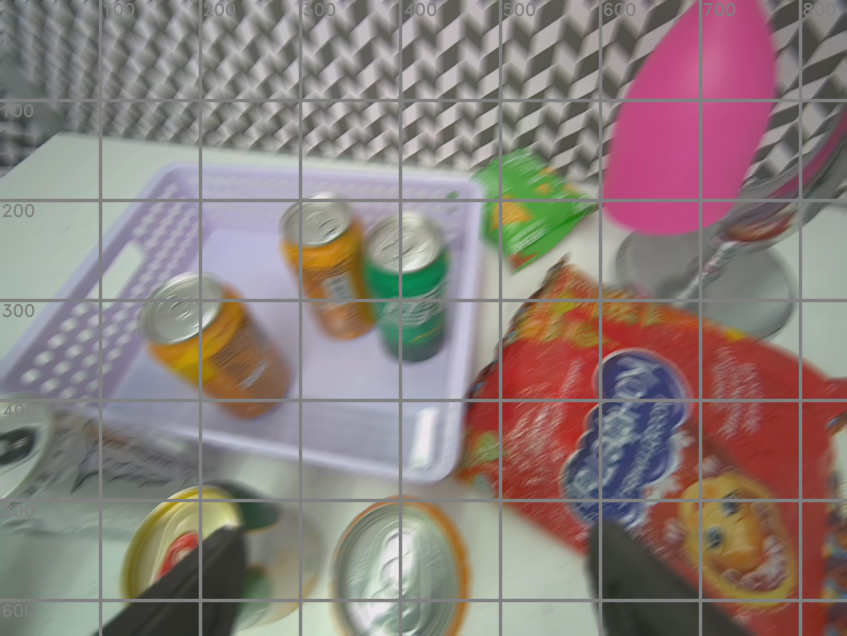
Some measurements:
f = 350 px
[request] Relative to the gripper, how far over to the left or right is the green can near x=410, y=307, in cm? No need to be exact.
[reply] Maybe 1 centimetre right.
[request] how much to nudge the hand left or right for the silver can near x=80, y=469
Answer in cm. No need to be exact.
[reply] That's 16 centimetres left.
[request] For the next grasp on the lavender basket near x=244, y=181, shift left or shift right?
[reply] Left, as far as I can tell.
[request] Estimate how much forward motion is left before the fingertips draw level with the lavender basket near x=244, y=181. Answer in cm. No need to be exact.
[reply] 33 centimetres or so.
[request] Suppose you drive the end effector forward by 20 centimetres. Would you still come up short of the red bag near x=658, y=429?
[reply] No.
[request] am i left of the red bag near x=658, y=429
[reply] Yes.
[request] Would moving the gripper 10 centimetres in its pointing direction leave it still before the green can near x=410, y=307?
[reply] Yes.
